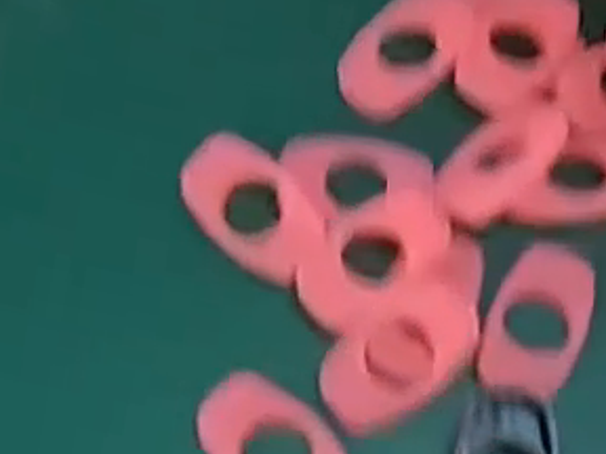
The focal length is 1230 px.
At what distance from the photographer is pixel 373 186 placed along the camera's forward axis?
0.831 feet

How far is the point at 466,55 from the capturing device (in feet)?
0.86

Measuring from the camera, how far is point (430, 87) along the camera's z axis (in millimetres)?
262

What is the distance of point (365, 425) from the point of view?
0.771 ft

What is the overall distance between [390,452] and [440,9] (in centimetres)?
9.7

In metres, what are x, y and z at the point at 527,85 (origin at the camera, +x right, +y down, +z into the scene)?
(0.048, -0.030, 0.260)

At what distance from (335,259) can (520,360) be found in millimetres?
41

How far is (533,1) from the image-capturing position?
26.8 centimetres

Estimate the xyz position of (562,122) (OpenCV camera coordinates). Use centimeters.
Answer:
(5.5, -2.2, 25.7)

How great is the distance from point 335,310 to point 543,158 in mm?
55

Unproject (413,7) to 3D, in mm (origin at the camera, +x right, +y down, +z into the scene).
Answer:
(24, -48, 268)

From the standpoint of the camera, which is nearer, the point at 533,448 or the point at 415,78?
the point at 533,448

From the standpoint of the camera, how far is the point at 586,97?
10.21 inches

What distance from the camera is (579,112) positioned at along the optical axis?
0.26 m

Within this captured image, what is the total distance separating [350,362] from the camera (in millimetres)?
238

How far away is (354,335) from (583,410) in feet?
0.16

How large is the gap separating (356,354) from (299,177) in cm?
3.9

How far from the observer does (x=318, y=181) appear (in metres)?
0.25

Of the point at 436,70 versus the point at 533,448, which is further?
the point at 436,70
